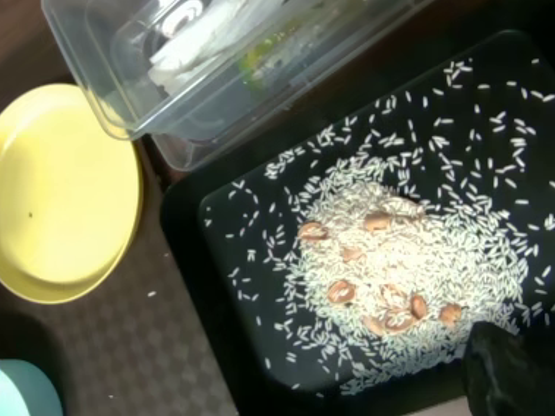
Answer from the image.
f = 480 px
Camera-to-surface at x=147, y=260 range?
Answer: 37.0 centimeters
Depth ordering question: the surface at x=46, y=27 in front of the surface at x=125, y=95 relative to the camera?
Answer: no
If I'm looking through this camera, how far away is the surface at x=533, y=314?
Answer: 29.1 centimeters
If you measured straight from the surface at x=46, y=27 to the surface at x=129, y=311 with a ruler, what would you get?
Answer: 27.2 centimeters
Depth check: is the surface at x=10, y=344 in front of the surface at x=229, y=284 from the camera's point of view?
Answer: no
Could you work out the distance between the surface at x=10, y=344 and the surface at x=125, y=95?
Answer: 27.0 centimeters
